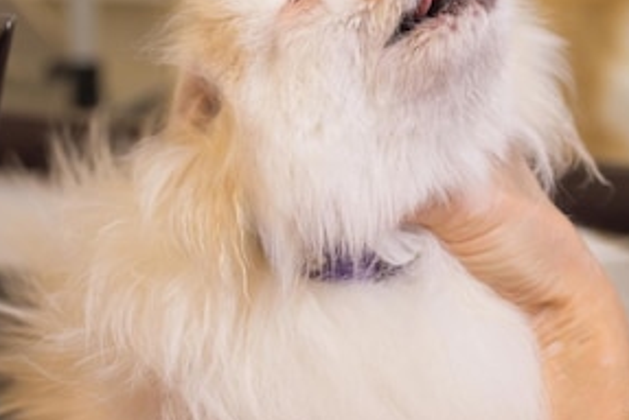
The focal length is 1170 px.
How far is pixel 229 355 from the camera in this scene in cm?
51

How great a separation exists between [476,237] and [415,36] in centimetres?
10

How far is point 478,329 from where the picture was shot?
0.53 metres

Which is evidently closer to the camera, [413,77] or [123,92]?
[413,77]

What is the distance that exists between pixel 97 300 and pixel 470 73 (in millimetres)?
199

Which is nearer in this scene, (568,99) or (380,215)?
(380,215)

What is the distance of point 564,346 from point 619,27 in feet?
1.72

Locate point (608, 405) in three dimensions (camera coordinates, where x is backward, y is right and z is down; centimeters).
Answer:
(-54, 14, 9)

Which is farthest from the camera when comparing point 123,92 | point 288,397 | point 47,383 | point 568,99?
point 123,92

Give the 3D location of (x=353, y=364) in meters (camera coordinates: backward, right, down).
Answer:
(-0.51, 0.02, 0.07)

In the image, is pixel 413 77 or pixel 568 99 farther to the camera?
pixel 568 99

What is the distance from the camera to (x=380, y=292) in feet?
1.73

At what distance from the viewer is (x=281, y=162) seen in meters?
0.51

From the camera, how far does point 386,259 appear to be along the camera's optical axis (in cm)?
53

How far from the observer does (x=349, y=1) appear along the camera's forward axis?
0.51 meters

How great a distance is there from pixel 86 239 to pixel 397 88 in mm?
180

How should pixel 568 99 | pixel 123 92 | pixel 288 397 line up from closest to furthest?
pixel 288 397, pixel 568 99, pixel 123 92

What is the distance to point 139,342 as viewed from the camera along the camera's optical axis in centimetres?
52

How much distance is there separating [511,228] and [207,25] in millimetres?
173

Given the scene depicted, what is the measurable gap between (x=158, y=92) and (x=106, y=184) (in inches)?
17.0

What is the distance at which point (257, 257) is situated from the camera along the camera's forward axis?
53cm

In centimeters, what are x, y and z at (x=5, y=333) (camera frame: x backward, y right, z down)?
(-72, -19, 8)

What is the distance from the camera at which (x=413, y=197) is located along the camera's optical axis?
52cm
